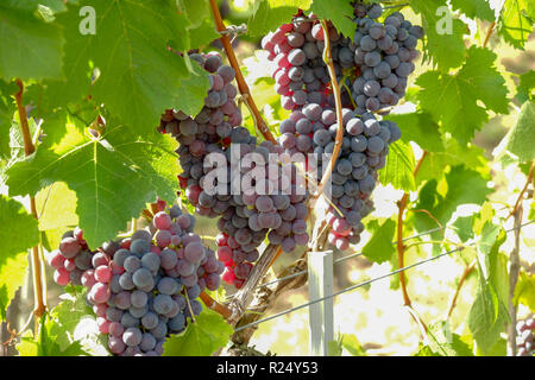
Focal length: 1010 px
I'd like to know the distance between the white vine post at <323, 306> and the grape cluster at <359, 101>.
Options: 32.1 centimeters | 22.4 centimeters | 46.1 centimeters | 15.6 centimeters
22.4 centimeters
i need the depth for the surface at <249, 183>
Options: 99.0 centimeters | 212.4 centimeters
99.0 centimeters
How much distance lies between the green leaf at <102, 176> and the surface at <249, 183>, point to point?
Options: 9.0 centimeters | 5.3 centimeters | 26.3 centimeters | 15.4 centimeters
15.4 centimeters
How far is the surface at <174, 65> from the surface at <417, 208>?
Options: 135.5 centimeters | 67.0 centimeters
67.0 centimeters
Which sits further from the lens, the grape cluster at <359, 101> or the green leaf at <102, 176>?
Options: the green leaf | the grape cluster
the grape cluster
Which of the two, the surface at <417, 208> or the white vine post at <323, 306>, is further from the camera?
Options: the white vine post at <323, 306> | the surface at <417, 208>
the surface at <417, 208>
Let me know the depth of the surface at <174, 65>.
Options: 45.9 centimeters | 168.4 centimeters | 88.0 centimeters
88.0 centimeters
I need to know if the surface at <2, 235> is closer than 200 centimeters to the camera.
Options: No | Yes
Yes
